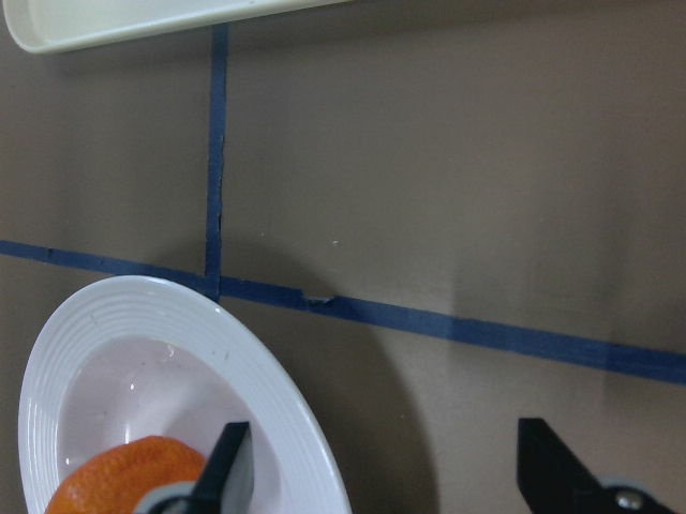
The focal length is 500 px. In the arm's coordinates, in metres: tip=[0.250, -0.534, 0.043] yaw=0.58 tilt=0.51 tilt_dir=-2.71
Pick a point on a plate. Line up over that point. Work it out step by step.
Plate: pixel (139, 358)
Going straight down, the gripper lands at: (427, 402)
Error right in the picture: about -0.143 m
Error up in the picture: about 0.009 m
Picture right, in the arm's axes = (cos(yaw), sin(yaw)) = (cos(0.58), sin(0.58)) = (0.836, 0.548)
Picture up, in the arm's axes = (-sin(yaw), cos(yaw)) = (-0.548, 0.836)
Move = error right * picture right + error up * picture up = -0.143 * (0.836, 0.548) + 0.009 * (-0.548, 0.836) = (-0.124, -0.071) m
Goal = tip + move = (0.250, -0.534) + (-0.124, -0.071) = (0.126, -0.605) m
Length of the move = sqrt((-0.124)^2 + (-0.071)^2) = 0.143 m
Lined up before the move (within 0.02 m)? 0.143 >= 0.02, so no
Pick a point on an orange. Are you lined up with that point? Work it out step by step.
Orange: pixel (110, 484)
Going straight down, the gripper lands at: (427, 402)
Error right in the picture: about -0.124 m
Error up in the picture: about -0.037 m
Picture right, in the arm's axes = (cos(yaw), sin(yaw)) = (cos(0.58), sin(0.58)) = (0.836, 0.548)
Picture up, in the arm's axes = (-sin(yaw), cos(yaw)) = (-0.548, 0.836)
Move = error right * picture right + error up * picture up = -0.124 * (0.836, 0.548) + (-0.037) * (-0.548, 0.836) = (-0.083, -0.099) m
Goal = tip + move = (0.250, -0.534) + (-0.083, -0.099) = (0.167, -0.633) m
Length of the move = sqrt((-0.083)^2 + (-0.099)^2) = 0.129 m
Lined up (within 0.02 m)? 0.129 >= 0.02, so no
